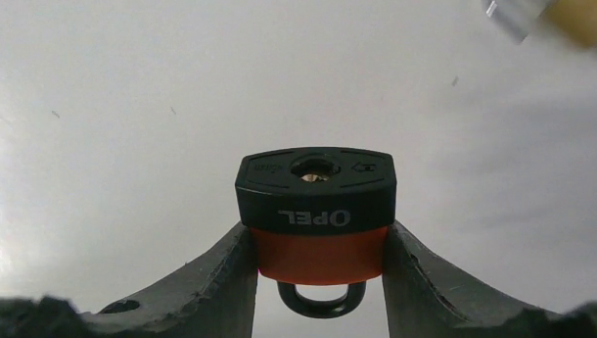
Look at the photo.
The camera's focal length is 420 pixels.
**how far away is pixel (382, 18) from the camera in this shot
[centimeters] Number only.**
22.3

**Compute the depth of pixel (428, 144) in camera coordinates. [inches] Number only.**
9.2

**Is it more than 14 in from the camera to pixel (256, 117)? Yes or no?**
no

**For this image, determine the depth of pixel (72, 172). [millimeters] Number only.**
242

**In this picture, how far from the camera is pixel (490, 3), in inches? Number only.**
8.6

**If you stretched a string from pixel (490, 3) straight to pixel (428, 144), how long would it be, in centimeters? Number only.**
8.1

